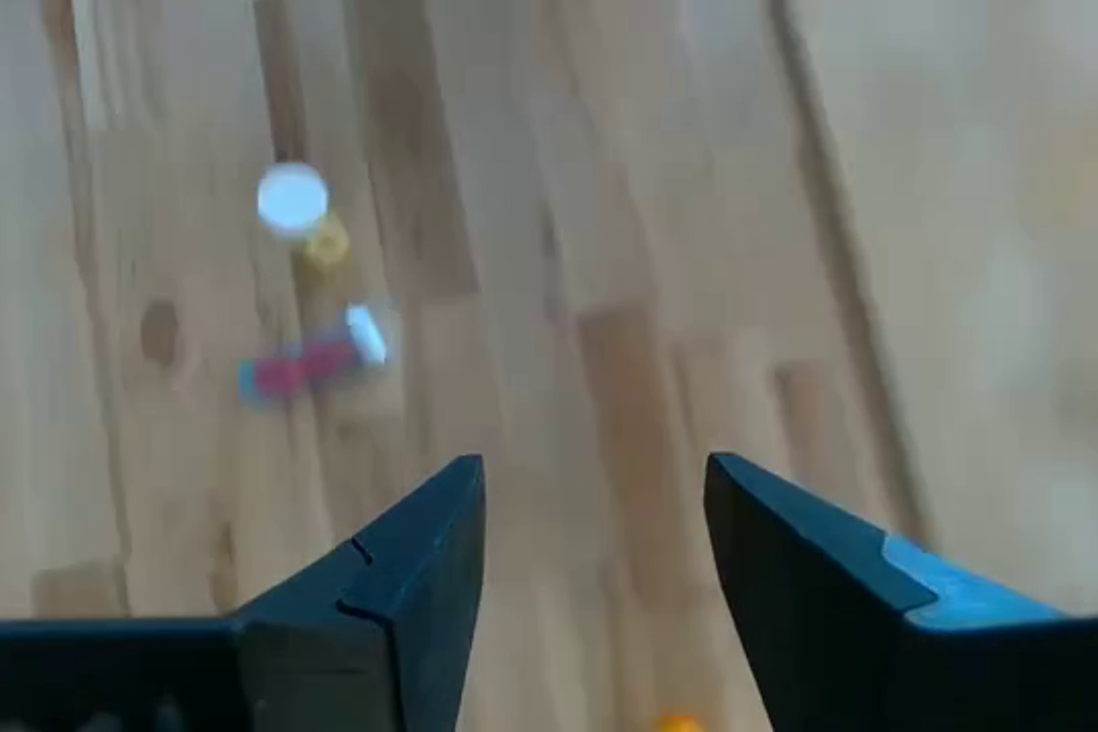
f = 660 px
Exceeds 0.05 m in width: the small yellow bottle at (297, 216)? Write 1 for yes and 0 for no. 0
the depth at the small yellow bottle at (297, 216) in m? 0.263 m
